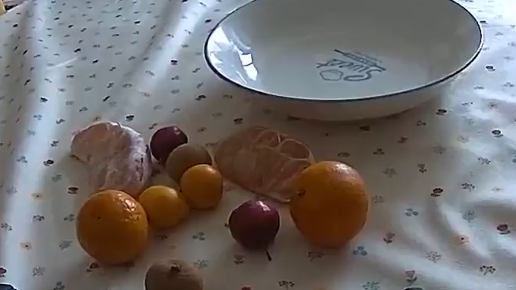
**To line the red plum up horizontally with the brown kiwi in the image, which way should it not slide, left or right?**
right

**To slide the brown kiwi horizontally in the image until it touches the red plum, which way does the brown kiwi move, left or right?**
right

